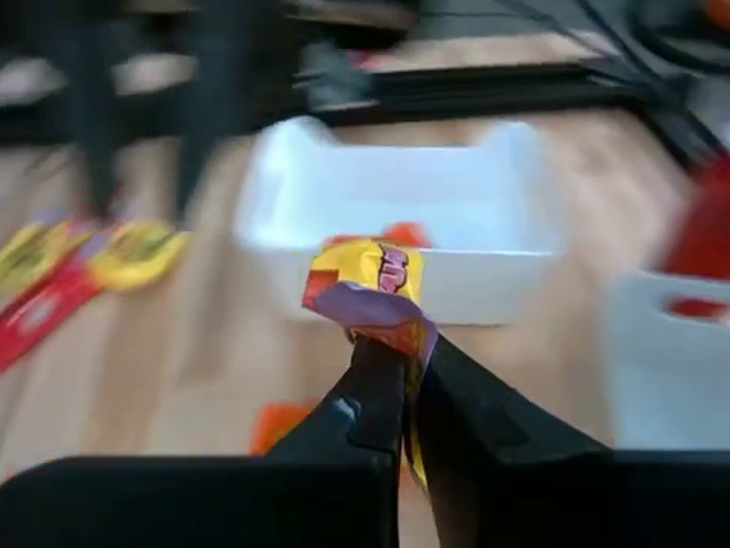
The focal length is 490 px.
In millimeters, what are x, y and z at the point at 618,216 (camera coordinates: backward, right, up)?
(-417, 214, 48)

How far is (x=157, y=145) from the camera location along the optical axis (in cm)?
49.7

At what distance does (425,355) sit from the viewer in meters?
0.093

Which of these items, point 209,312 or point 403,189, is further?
point 403,189

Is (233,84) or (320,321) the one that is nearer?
(233,84)

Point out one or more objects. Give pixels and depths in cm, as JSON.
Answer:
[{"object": "yellow candy", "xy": [368, 289], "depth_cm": 10.1}, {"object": "white bin", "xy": [402, 213], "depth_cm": 41.6}]

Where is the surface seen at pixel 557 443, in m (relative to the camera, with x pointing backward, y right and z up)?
(-0.062, 0.024, -0.021)

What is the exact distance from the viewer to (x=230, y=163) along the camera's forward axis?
47.5cm

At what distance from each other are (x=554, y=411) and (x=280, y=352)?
179 millimetres

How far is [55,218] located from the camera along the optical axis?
0.428 meters

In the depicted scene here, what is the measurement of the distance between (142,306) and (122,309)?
0.046ft

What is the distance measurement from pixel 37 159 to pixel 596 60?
0.603m

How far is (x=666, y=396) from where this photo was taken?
0.304 m

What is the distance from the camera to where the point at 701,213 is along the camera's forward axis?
11.73 inches

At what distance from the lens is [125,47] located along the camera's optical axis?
163 mm

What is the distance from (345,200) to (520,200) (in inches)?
5.61

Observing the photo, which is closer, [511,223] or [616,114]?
[511,223]

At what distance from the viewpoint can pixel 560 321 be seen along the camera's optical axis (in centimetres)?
34.7
